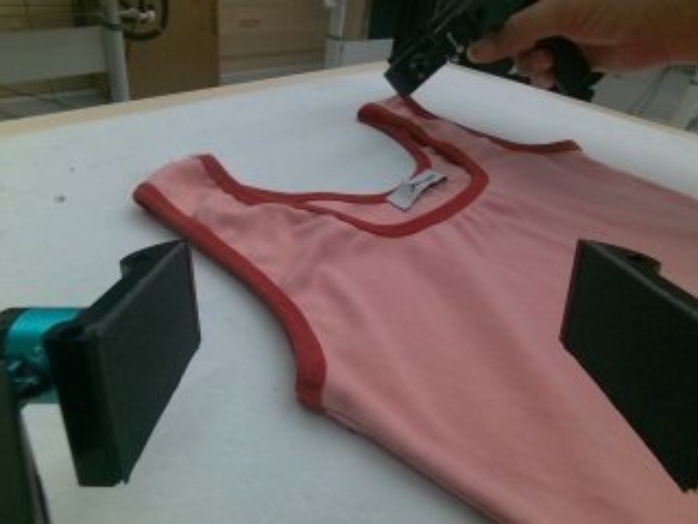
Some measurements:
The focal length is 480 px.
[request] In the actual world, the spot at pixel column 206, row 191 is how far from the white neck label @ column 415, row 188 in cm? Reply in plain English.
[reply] Straight-line distance, the spot at pixel column 206, row 191 to the white neck label @ column 415, row 188: 12.6 cm.
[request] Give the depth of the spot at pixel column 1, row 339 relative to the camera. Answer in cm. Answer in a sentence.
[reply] Seen from the camera, the spot at pixel column 1, row 339 lies at a depth of 7.5 cm.
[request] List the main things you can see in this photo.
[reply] sleeveless top, black gripper jaws, hand, black handheld device, white table
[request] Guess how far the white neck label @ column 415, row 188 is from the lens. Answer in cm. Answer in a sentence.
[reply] The z-distance from the camera to the white neck label @ column 415, row 188 is 29.7 cm.
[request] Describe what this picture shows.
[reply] A pink sleeveless top with red trim lies on a white surface between two black gripper jaws, while a hand holds a black device near one of its shoulders.
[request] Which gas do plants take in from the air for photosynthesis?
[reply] carbon dioxide
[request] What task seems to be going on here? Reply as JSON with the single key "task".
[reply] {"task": "handling a garment laid on a table"}
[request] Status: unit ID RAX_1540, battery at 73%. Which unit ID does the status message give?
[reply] The unit ID is RAX_1540.
